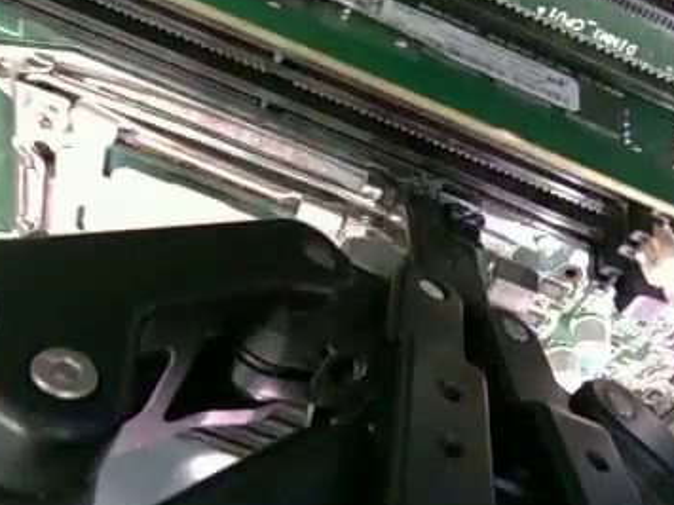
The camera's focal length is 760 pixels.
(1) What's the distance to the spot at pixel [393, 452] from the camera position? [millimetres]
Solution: 76mm
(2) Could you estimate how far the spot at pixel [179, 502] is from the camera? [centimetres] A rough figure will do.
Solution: 7cm
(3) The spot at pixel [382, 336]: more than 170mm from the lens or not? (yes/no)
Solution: No
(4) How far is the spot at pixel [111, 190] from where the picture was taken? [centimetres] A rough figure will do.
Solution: 16cm
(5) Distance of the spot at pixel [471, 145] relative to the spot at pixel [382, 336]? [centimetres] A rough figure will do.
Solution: 5cm
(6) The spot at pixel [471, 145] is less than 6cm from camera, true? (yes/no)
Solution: No
